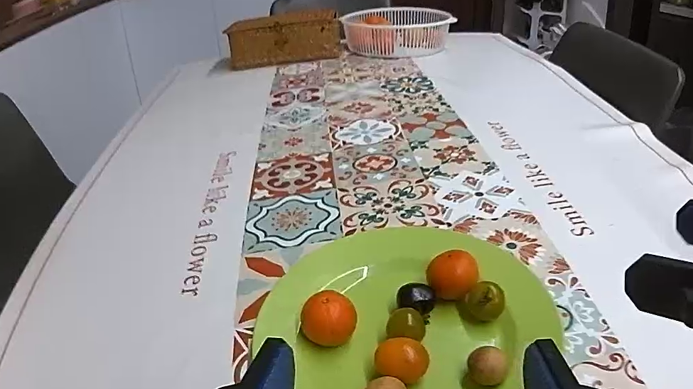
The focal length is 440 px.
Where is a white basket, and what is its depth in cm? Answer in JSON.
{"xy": [415, 31], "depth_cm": 84.8}
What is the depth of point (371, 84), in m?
0.751
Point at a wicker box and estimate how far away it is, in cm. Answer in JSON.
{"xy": [297, 35], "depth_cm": 86.3}
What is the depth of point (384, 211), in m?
0.440
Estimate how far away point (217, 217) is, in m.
0.440
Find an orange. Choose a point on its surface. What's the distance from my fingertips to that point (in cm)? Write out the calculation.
Where the fingertips would meet: pixel (407, 347), depth ≈ 13.1 cm
Orange: pixel (328, 316), depth ≈ 28.8 cm
Forward = object depth - fingertip depth = 28.8 - 13.1 = 15.7 cm
Right of the fingertips ≈ -5.3 cm
Down from the fingertips ≈ 2.1 cm
Total distance = sqrt(forward^2 + right^2 + down^2) = sqrt(15.7^2 + (-5.3)^2 + 2.1^2) = 16.7 cm
